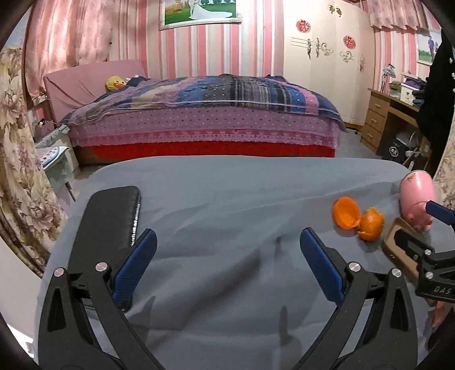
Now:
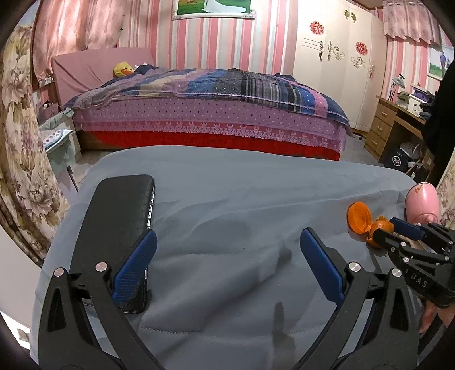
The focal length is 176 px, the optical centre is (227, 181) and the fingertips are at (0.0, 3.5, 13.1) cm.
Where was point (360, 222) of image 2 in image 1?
[347, 217]
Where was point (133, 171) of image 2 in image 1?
[125, 182]
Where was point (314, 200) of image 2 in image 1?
[297, 199]
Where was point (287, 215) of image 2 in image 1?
[267, 215]
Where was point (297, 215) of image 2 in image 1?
[279, 214]
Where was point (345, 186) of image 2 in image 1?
[331, 182]
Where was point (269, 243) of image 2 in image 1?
[249, 243]
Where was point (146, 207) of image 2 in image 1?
[132, 216]
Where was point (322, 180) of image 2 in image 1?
[308, 178]
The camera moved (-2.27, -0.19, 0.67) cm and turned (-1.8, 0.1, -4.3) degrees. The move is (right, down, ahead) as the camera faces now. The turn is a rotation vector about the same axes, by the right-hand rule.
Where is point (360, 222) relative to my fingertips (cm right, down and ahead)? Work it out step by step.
In image 1: (347, 217)
Lens distortion: too large to triangulate
Estimated depth ≈ 16.4 cm
Right of the camera ≈ 16.1 cm
Down from the camera ≈ 5.0 cm
Offset = (right, down, depth) − fingertips = (16.1, 5.0, 16.4) − (0.0, 3.5, 13.1) = (16.1, 1.5, 3.3) cm
Would the fingertips close on that exact spot? no
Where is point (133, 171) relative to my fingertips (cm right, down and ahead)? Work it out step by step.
In image 1: (125, 182)
Lens distortion: too large to triangulate
Estimated depth ≈ 21.7 cm
Right of the camera ≈ -12.8 cm
Down from the camera ≈ -1.3 cm
Offset = (right, down, depth) − fingertips = (-12.8, -1.3, 21.7) − (0.0, 3.5, 13.1) = (-12.8, -4.8, 8.6) cm
Would the fingertips close on that exact spot? no
